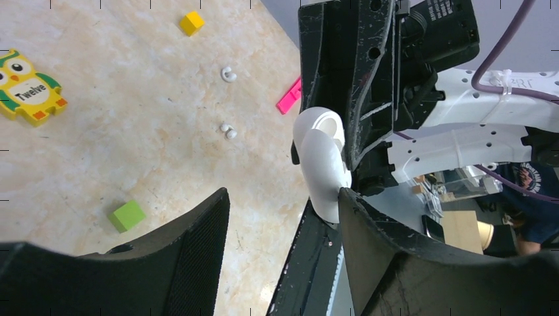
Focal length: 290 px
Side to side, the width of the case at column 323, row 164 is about 0.022 metres.
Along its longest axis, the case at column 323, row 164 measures 0.066 metres.
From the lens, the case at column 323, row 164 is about 0.139 metres away.
